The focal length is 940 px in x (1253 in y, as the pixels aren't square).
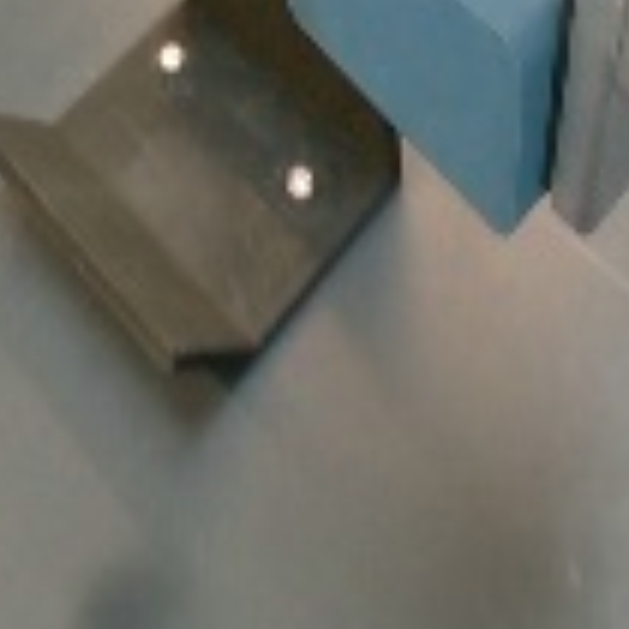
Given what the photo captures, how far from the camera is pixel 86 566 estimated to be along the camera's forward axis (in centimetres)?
31.0

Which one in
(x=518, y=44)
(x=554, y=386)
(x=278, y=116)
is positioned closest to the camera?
(x=518, y=44)

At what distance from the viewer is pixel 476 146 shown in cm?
12.6

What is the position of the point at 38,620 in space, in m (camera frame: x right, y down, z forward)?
(-0.084, 0.070, 0.306)

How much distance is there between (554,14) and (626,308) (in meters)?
0.224

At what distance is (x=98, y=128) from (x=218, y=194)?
0.190 ft

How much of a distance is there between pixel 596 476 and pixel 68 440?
0.576 feet

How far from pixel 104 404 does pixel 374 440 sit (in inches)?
3.69

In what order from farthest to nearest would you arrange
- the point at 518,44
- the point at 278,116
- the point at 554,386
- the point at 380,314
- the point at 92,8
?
1. the point at 92,8
2. the point at 278,116
3. the point at 380,314
4. the point at 554,386
5. the point at 518,44

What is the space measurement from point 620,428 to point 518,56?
0.213 metres

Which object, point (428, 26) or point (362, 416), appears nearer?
point (428, 26)

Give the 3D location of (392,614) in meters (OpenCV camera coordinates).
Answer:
(0.024, 0.068, 0.289)

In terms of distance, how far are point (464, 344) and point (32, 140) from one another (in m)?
0.170

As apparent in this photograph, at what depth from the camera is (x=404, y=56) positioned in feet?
0.424

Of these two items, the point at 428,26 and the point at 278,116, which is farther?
the point at 278,116

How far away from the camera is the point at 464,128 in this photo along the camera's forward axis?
12.6cm

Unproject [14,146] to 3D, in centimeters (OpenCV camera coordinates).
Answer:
(-10.6, -4.6, 34.3)

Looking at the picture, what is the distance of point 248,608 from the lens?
0.297 metres

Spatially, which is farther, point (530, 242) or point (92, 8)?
point (92, 8)

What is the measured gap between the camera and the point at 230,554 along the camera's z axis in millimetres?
304

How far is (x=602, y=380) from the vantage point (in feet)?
1.013

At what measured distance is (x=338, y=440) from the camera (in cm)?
31.5

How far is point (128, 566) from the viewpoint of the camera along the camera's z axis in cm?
30.8
